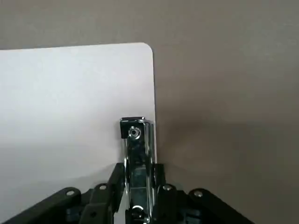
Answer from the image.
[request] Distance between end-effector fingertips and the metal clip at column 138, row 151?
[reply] 2.6 centimetres
